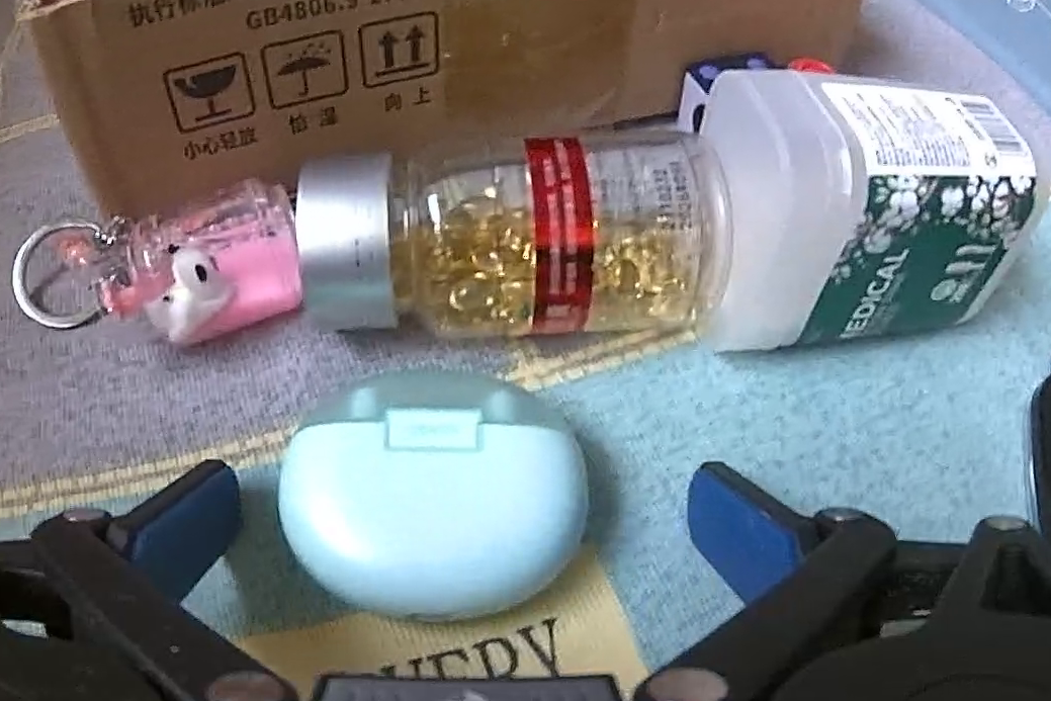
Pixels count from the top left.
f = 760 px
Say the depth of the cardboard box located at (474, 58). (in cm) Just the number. 18.8
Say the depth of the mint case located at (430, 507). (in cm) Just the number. 13.1
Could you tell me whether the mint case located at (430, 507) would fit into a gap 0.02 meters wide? no
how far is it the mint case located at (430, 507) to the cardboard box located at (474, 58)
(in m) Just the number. 0.114
